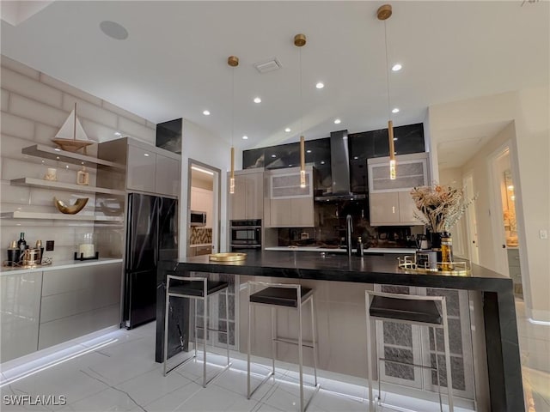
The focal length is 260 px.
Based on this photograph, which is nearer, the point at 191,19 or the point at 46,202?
the point at 191,19

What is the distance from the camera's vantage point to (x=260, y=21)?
2.36 metres

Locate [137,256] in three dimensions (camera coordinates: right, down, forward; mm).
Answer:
(-1806, 658, 3430)

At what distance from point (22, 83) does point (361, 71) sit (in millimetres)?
3857

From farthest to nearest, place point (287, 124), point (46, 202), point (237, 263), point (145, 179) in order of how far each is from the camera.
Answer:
1. point (287, 124)
2. point (145, 179)
3. point (46, 202)
4. point (237, 263)

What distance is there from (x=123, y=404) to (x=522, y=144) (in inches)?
208

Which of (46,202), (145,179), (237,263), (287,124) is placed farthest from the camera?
(287,124)

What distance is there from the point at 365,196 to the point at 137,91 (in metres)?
3.87

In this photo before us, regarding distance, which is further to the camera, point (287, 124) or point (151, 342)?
point (287, 124)

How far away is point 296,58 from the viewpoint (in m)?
2.86

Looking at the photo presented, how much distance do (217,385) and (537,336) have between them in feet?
11.7

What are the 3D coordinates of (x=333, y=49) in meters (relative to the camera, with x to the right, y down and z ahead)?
(0.60, -1.63, 2.72)

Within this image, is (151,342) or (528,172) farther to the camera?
(528,172)

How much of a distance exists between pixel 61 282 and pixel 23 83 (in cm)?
226

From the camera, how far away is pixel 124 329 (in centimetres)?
334

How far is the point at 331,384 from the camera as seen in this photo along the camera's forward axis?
209 cm

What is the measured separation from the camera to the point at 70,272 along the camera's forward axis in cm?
285

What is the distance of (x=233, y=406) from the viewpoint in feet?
6.07

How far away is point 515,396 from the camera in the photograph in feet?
4.68

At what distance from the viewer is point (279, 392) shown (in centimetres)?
201

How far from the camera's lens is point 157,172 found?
3871mm

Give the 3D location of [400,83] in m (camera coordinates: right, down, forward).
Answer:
(1.61, -1.57, 3.37)

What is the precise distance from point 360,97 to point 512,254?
3.85 m
